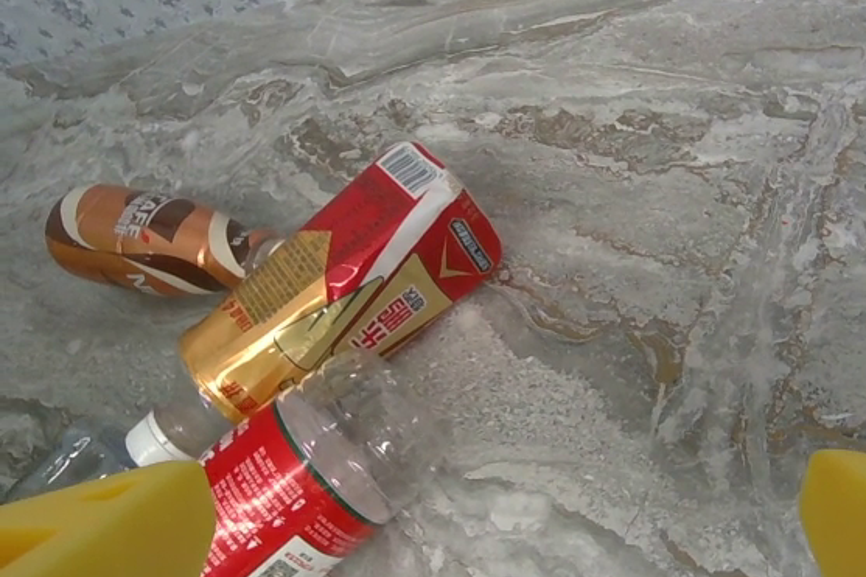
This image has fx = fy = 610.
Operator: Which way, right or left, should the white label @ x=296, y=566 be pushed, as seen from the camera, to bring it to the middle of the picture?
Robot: Right
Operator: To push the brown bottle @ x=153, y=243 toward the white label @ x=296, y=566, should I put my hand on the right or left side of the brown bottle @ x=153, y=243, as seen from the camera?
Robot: Left
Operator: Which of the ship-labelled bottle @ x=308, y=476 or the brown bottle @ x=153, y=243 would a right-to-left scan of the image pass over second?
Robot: The brown bottle
